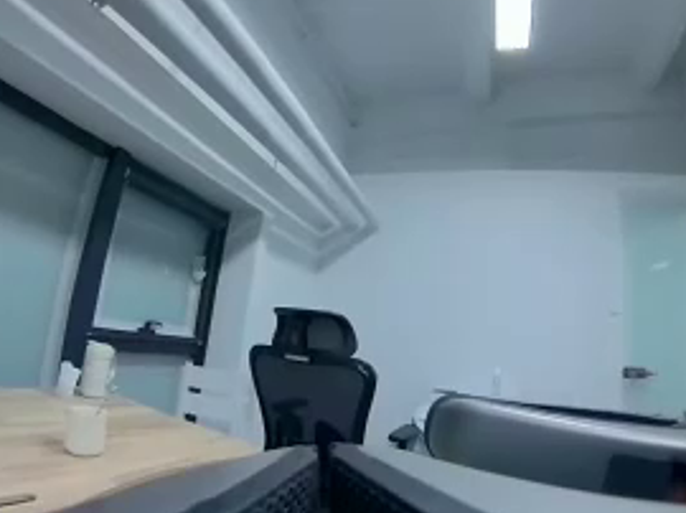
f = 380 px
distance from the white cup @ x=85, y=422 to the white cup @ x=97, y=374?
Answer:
0.536 metres
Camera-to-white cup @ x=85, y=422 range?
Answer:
0.663 metres
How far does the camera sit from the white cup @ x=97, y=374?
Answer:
1.130 metres
